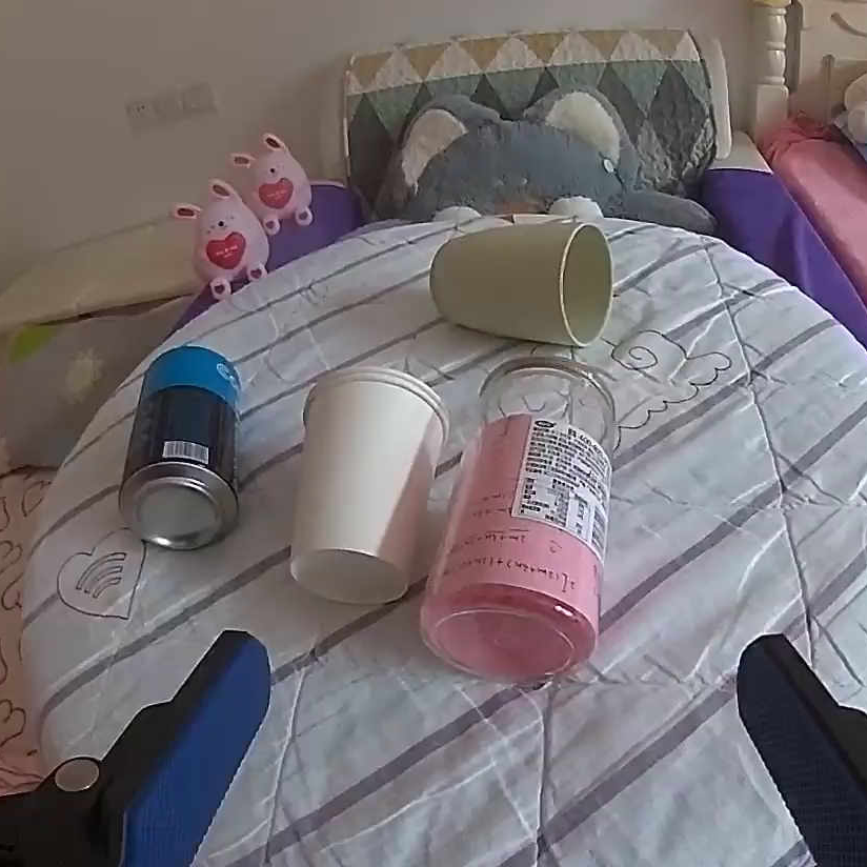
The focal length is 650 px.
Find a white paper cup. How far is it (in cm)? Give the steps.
Location: (374, 424)
Edge pixels: (359, 603), (379, 367)
Span in pixels = √((379 − 359)² + (603 − 367)²) = 237 px
Actual span ≈ 11.0 cm
Distance from the camera = focal length × actual span ÷ span in pixels = 650 × 11.0 ÷ 237 = 30.2 cm
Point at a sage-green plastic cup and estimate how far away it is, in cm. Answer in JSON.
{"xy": [538, 281], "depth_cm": 37.4}
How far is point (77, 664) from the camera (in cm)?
27.8
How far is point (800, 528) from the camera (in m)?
0.290
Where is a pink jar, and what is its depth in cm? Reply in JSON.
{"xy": [513, 581], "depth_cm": 22.0}
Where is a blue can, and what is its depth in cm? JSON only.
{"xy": [181, 457], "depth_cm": 29.8}
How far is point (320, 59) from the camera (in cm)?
116.5
